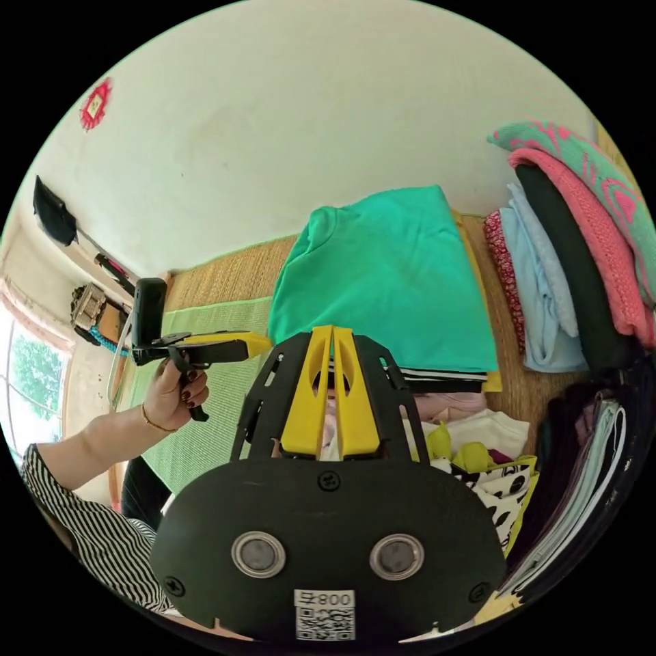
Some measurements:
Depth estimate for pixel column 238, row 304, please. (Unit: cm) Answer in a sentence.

Along the camera's viewing axis, pixel column 238, row 304 is 76.3 cm out.

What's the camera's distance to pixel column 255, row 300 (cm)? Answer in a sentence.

The camera sees pixel column 255, row 300 at a depth of 74.2 cm.

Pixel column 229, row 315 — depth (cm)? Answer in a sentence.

Pixel column 229, row 315 is at a depth of 75.0 cm.

